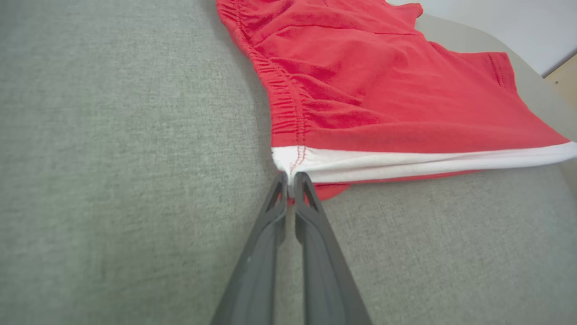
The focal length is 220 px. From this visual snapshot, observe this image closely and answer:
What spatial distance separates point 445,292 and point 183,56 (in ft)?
0.65

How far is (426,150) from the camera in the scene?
14.2 centimetres

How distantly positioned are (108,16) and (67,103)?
7.4cm

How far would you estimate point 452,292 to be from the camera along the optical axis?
0.12 m

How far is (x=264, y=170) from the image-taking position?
11.1 cm

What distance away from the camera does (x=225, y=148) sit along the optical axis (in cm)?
11.0

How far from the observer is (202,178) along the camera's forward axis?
10.0 centimetres

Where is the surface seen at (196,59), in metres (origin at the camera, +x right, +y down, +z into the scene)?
(-0.055, -0.059, 0.134)

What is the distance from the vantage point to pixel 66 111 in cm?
9.8

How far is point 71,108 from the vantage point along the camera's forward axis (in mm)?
99

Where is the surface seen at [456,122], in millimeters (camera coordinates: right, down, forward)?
(136, -27, 174)

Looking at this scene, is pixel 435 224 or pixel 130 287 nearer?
pixel 130 287

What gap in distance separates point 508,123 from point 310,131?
0.22m

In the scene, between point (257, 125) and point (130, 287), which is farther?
point (257, 125)

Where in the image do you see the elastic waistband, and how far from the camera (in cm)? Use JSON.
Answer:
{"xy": [284, 90], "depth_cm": 12.6}

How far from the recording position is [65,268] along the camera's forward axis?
0.07m

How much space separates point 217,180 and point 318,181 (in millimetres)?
48

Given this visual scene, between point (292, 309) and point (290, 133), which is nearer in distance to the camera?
point (292, 309)
